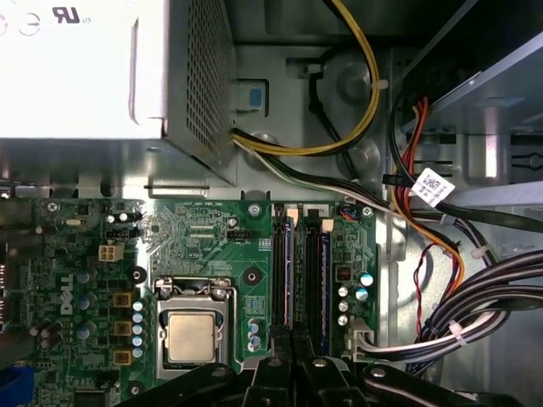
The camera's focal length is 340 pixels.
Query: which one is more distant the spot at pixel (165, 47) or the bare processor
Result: The bare processor is the farther one.
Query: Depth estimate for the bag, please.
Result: I'd need a view that shows the bag, and this one doesn't.
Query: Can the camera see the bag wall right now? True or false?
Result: false
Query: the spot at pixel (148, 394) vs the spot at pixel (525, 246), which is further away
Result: The spot at pixel (525, 246) sits farther back.
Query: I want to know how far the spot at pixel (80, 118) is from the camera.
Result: About 7.8 cm from the camera.
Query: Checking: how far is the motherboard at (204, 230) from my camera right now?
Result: About 21.8 cm from the camera.
